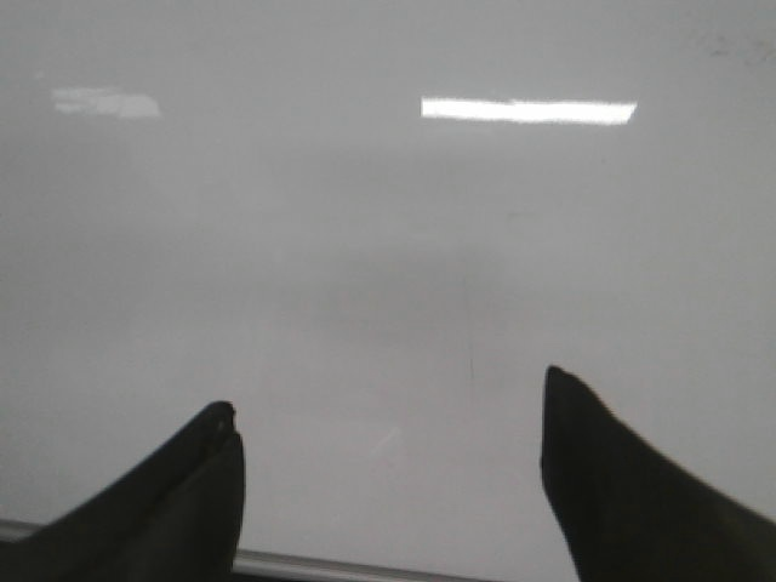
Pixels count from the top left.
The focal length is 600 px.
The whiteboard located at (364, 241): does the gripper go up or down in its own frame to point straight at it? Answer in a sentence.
It's down.
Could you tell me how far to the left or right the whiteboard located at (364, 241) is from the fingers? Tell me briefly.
Looks like 0.7 inches left.
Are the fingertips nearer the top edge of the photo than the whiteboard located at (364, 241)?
No.
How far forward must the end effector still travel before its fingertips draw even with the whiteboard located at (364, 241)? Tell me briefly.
Approximately 9.4 inches.
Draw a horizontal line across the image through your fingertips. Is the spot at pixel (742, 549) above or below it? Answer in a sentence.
In the image, the spot at pixel (742, 549) is below the fingertips.
